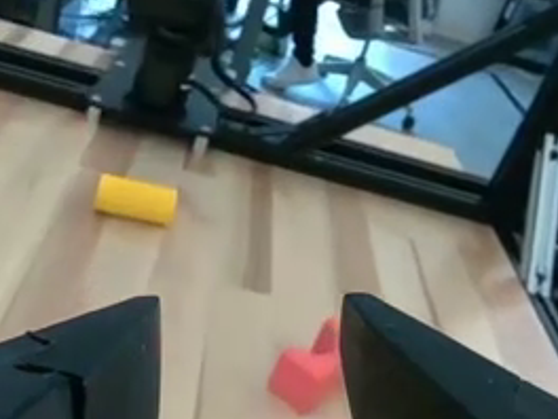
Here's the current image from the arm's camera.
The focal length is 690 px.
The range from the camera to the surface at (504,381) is 7.8 cm.
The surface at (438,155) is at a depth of 84.3 cm.
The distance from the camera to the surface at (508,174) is 70.9 cm.
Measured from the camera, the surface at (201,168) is 63.7 cm away.
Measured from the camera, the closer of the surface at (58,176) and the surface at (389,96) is the surface at (58,176).
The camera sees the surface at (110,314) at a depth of 9.5 cm.
